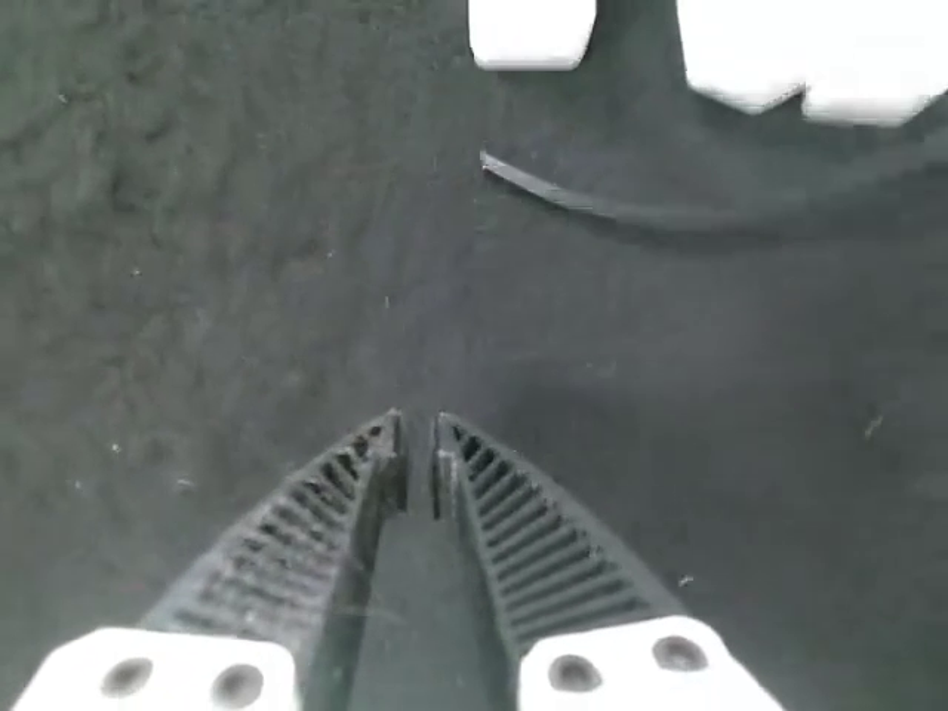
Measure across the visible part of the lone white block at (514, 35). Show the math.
Real span ≈ 3.0 cm
Opposite edges: (470, 35), (590, 35)
Apparent span = 590 - 470 = 120 px
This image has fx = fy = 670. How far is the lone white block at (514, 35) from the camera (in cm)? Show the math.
Distance = focal length * real span / apparent span = 670 * 3.0 / 120 = 16.8 cm
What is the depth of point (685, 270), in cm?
16.4
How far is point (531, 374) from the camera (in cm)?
15.7
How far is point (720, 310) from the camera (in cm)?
16.2
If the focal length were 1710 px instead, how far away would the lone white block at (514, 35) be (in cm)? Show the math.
Distance = focal length * real span / apparent span = 1710 * 3.0 / 120 = 42.8 cm
